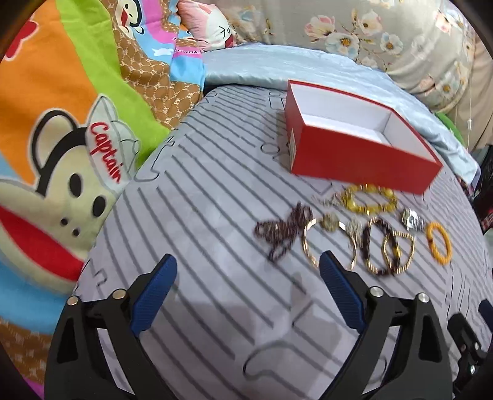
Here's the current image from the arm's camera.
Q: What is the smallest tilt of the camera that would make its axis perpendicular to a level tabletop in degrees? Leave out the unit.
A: 39
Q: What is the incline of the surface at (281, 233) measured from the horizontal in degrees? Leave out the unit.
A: 3
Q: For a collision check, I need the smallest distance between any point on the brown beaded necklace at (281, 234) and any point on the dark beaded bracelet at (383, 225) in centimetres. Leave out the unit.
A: 6.1
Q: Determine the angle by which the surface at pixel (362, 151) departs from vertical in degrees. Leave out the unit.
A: 2
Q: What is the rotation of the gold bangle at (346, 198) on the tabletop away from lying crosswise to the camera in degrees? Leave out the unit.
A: 1
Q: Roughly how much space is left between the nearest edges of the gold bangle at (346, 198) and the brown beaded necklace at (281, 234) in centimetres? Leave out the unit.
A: 4.0
